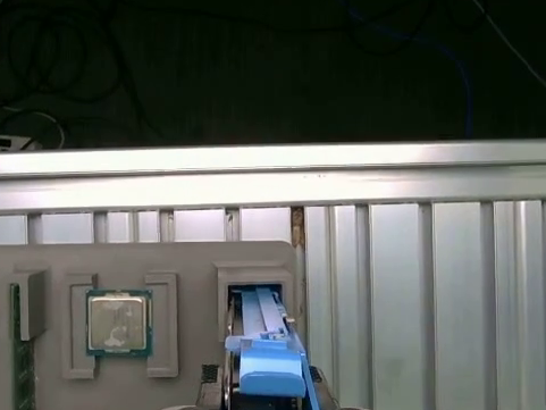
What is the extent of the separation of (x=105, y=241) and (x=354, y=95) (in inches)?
38.23

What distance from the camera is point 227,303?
232mm

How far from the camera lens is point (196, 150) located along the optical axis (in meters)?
0.270

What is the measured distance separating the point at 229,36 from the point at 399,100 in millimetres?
450

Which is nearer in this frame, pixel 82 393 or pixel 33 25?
pixel 82 393

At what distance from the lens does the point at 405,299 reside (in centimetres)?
28.6

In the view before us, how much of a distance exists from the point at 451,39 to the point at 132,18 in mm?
799

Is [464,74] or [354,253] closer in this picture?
[354,253]

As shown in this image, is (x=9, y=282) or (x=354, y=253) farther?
(x=354, y=253)

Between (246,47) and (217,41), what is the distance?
0.242ft

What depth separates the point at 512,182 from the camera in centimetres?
29.5

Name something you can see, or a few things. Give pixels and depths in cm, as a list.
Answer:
- grey holder tray (45, 262): 25.2 cm
- processor chip (118, 323): 24.7 cm
- disk (268, 369): 12.5 cm

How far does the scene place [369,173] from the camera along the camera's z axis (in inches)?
11.23

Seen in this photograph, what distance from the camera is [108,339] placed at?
24.6cm

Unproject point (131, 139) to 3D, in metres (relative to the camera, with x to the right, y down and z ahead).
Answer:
(-0.348, -0.161, 1.078)

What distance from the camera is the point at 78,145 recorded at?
1066 mm

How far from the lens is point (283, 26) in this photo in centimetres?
111.9

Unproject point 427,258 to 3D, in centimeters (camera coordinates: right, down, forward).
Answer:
(9.6, 3.4, 28.8)
